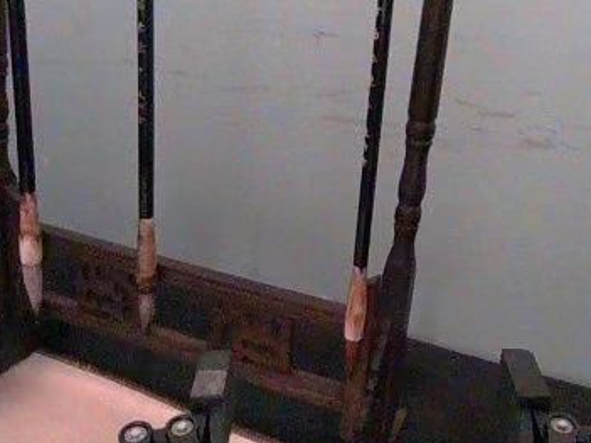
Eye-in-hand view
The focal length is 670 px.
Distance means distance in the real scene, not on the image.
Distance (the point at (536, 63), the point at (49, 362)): 37.5 centimetres
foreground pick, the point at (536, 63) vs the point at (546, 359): the point at (536, 63)
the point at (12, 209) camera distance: 40.9 centimetres
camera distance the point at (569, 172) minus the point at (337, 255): -9.8 centimetres
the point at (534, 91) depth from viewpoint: 41.2 centimetres
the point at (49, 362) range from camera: 46.1 centimetres
